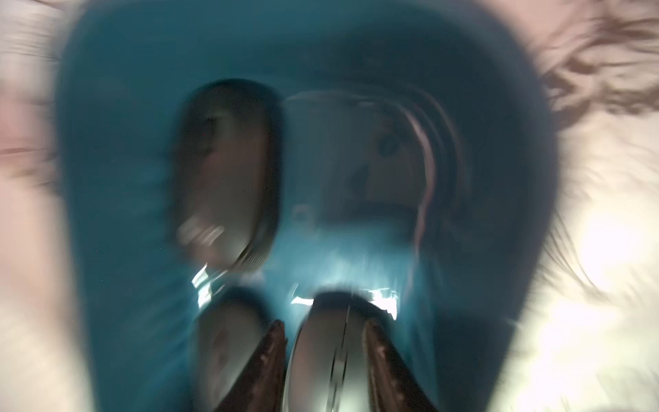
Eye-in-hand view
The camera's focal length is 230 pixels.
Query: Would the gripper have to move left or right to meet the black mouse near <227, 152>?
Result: left
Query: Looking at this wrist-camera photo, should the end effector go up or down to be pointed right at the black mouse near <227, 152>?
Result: up
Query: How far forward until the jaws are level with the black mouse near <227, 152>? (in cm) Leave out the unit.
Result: 4.8
